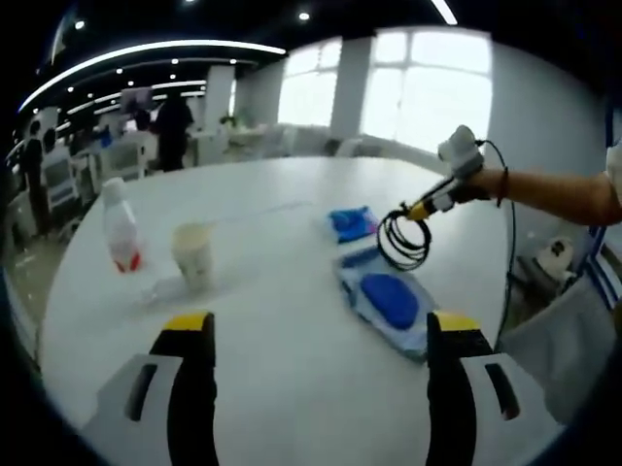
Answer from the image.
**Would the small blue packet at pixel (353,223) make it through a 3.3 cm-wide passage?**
No

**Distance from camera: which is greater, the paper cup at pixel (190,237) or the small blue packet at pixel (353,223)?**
The small blue packet

